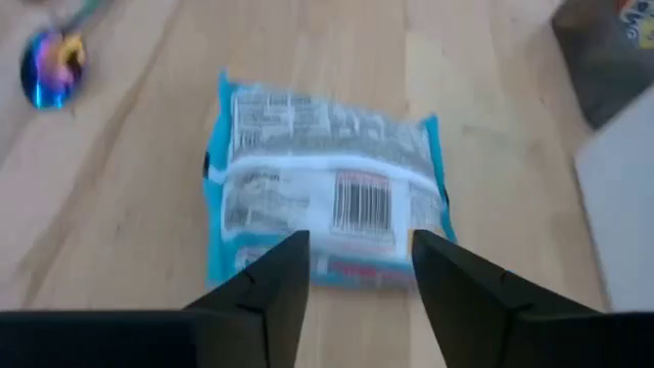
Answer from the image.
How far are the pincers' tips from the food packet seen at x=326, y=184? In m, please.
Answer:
The fingertips are 0.052 m from the food packet seen at x=326, y=184.
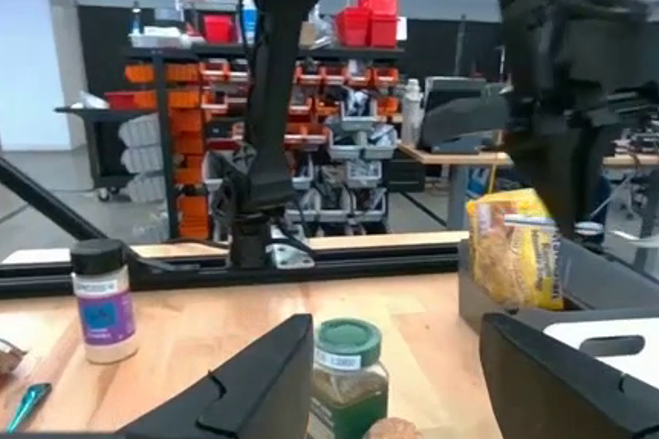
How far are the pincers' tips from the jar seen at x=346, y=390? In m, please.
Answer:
The fingertips are 0.203 m from the jar seen at x=346, y=390.
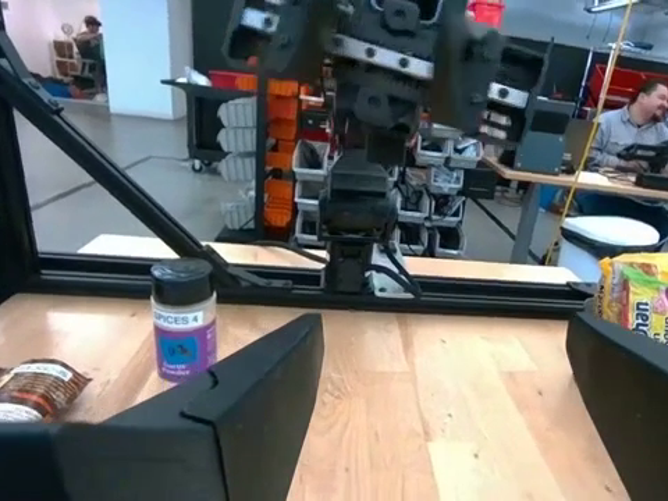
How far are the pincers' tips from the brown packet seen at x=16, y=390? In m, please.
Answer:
The fingertips are 0.365 m from the brown packet seen at x=16, y=390.
